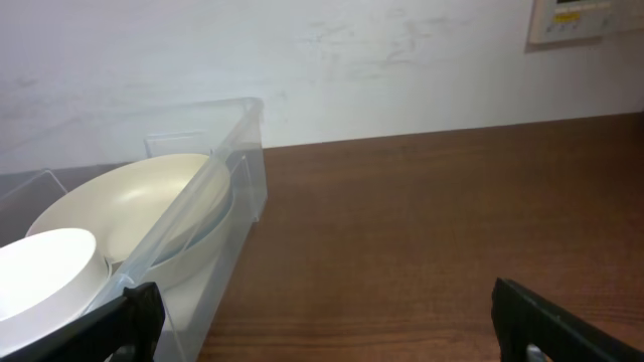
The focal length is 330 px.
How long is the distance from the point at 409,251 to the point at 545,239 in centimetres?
14.2

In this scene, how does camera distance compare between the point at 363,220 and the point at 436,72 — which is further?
the point at 436,72

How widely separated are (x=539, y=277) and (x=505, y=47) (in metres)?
0.392

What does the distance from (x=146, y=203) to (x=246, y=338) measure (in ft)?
0.750

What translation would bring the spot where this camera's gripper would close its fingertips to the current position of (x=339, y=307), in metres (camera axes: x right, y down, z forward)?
(0.019, 0.081, 0.202)

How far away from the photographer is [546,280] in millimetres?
294

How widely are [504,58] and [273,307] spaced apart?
0.526 meters

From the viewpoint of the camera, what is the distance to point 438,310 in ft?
0.924

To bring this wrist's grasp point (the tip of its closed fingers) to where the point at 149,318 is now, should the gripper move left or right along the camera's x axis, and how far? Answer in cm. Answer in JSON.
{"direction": "left", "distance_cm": 4.7}

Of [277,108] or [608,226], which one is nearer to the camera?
[608,226]

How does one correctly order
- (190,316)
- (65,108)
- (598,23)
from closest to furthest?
1. (190,316)
2. (598,23)
3. (65,108)

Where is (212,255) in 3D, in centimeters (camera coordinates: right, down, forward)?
(-10.1, 7.2, 30.9)

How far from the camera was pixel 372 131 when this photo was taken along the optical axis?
23.97 inches

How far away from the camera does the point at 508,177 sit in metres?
0.443

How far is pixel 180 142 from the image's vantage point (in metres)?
0.454

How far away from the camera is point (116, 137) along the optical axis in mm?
451

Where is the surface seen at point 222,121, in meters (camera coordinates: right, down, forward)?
(-0.130, -0.079, 0.441)

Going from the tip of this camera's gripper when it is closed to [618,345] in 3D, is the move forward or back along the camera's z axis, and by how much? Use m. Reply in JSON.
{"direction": "back", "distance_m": 0.036}

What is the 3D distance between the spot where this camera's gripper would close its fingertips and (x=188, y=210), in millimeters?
164

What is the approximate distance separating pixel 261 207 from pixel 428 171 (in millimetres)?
249

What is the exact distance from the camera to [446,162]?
1.638 feet

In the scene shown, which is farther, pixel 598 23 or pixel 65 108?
pixel 65 108

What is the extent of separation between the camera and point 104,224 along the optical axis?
381 millimetres

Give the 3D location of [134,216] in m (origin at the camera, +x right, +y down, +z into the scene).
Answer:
(-0.225, 0.045, 0.396)

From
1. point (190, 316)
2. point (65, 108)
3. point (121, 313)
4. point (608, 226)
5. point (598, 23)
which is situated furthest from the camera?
point (65, 108)

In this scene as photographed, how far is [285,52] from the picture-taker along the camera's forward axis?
1.780 feet

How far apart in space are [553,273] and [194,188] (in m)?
0.326
